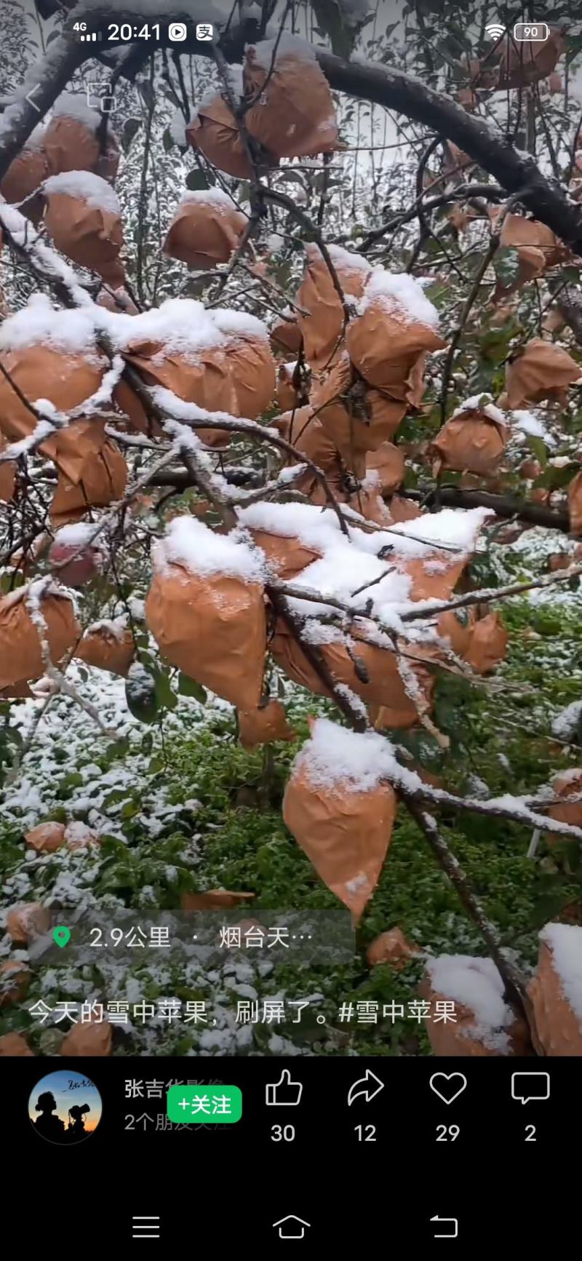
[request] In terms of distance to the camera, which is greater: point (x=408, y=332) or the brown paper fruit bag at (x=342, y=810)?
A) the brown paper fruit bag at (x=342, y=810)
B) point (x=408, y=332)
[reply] B) point (x=408, y=332)
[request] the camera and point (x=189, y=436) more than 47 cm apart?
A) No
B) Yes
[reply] B) Yes
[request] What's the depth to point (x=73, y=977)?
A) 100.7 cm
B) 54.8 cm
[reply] A) 100.7 cm
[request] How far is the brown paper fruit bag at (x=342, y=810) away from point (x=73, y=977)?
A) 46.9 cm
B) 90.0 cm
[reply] A) 46.9 cm
